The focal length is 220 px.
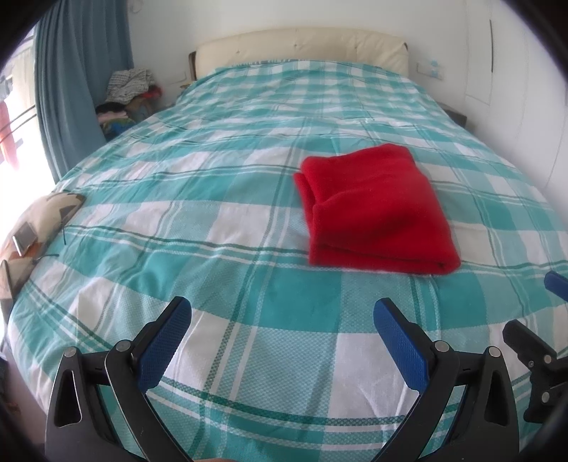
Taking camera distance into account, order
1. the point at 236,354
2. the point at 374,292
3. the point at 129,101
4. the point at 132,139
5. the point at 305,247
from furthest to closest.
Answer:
the point at 129,101
the point at 132,139
the point at 305,247
the point at 374,292
the point at 236,354

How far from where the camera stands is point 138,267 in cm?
24.3

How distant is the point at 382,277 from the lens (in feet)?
0.675

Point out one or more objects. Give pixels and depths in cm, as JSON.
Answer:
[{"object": "checked bedspread", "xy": [213, 199], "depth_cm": 32.1}, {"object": "folded red garment", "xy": [373, 210], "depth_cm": 21.5}]

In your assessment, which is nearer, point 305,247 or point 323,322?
point 323,322

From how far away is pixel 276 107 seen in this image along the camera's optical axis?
2.503 feet

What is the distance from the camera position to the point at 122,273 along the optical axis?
9.24 inches

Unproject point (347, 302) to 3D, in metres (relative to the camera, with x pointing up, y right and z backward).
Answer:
(-0.063, 0.062, -0.191)

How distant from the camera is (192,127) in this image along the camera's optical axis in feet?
2.177

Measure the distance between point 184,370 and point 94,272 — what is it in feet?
0.738

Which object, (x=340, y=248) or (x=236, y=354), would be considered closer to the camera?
(x=236, y=354)

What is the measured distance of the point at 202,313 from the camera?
0.636 ft

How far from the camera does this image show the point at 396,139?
0.453m

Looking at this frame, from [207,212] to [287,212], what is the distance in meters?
0.117

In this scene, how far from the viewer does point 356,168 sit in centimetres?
30.6

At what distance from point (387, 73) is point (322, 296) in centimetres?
156.8

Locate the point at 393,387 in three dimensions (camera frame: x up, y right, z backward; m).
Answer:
(-0.121, 0.089, -0.127)

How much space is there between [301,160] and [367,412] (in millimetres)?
385
